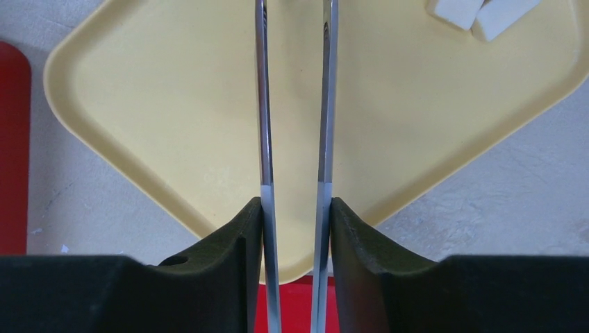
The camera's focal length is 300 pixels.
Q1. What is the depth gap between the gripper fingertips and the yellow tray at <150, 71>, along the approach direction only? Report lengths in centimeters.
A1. 7.6

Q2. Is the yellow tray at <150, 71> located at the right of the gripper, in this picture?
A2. no

